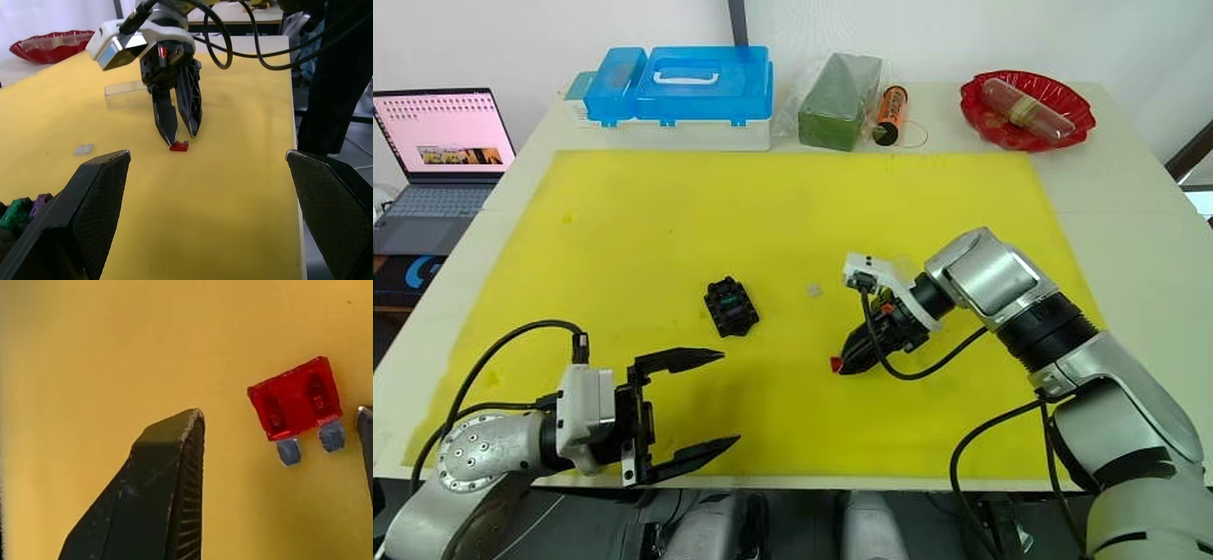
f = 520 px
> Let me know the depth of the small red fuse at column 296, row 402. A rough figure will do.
About 109 mm.
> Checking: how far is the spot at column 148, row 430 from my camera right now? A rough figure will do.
About 88 mm.
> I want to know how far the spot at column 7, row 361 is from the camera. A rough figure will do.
About 201 mm.
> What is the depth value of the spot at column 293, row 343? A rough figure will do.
About 115 mm.
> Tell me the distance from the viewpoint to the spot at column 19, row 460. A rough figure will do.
About 194 mm.
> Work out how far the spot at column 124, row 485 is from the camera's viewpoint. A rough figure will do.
About 73 mm.
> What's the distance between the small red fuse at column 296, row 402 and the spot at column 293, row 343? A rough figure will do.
About 15 mm.
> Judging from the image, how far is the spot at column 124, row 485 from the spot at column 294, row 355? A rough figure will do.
About 58 mm.
